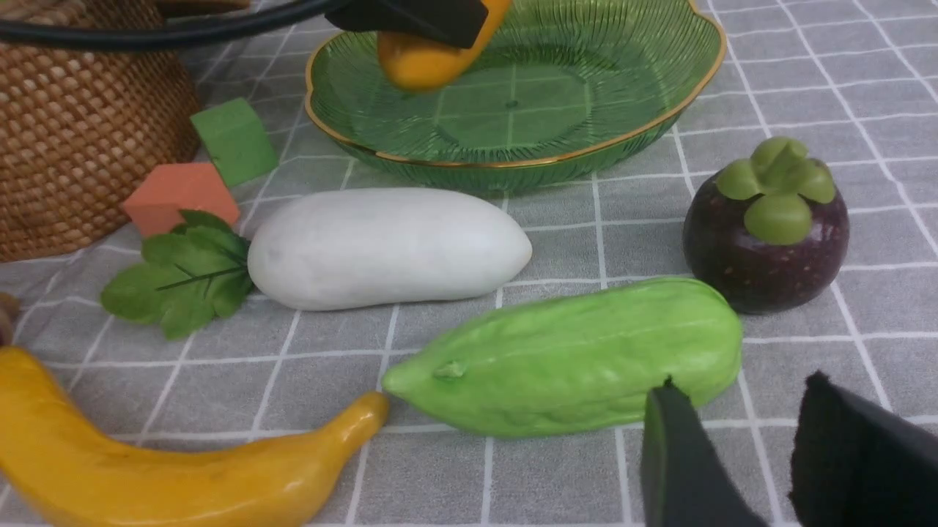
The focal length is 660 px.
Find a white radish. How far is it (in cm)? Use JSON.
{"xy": [388, 245], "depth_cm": 28.0}
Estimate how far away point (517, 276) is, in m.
0.317
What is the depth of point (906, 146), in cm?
34.8
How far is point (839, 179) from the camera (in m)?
0.337
